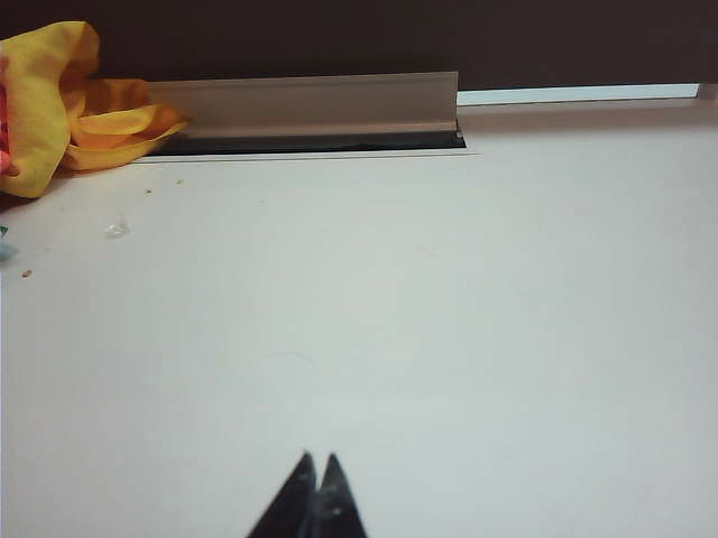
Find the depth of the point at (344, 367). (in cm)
Looks like 28.4cm.
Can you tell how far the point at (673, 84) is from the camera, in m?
It's 0.614m away.
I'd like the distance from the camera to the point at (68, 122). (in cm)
The camera is 51.9cm from the point at (68, 122).
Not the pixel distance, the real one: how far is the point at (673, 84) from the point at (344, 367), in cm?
Around 57.5cm, point to point.
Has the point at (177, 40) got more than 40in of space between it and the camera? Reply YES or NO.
NO
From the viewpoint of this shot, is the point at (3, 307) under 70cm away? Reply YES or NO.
YES
